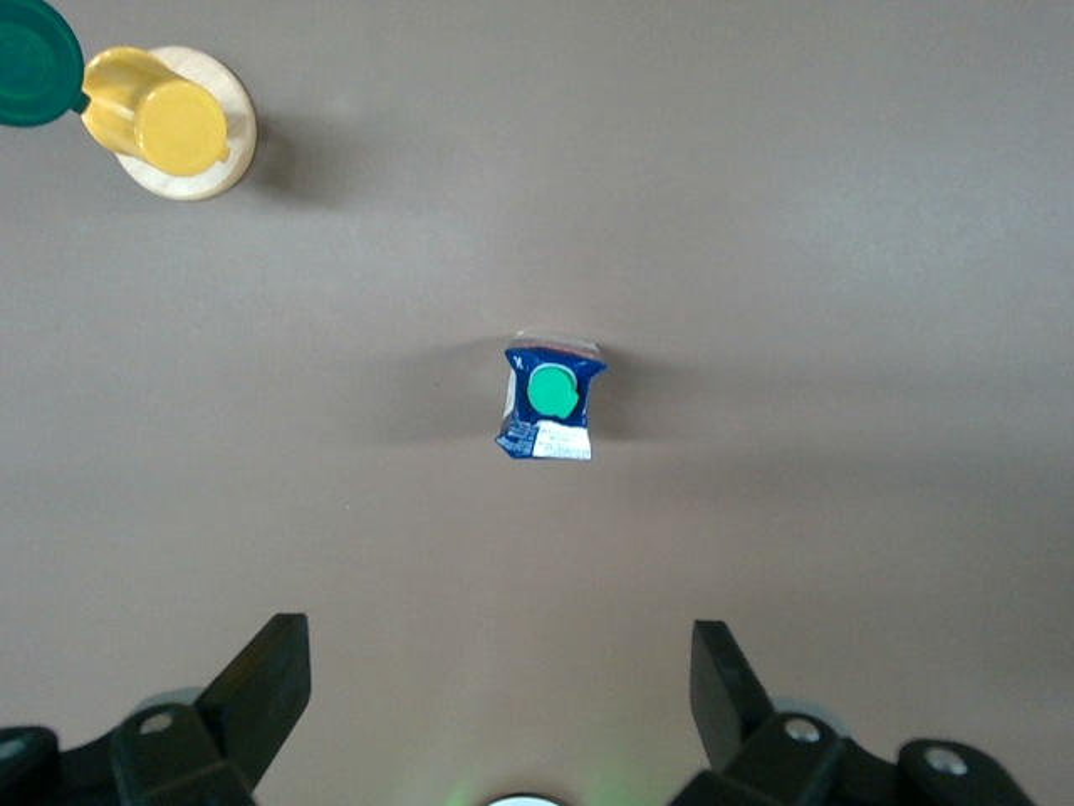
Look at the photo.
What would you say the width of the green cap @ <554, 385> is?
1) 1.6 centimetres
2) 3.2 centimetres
2) 3.2 centimetres
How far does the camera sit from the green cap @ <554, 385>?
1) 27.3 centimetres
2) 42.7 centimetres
2) 42.7 centimetres
